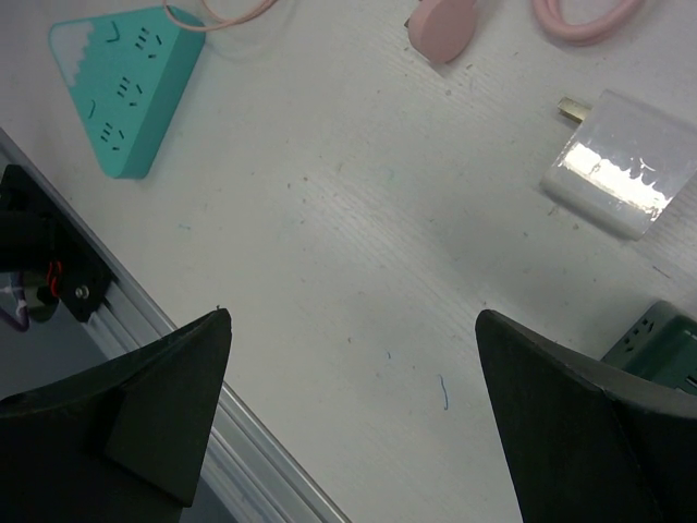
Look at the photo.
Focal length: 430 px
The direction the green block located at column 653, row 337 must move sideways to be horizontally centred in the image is left.
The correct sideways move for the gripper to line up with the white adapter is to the right.
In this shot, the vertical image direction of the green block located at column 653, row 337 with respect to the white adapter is down.
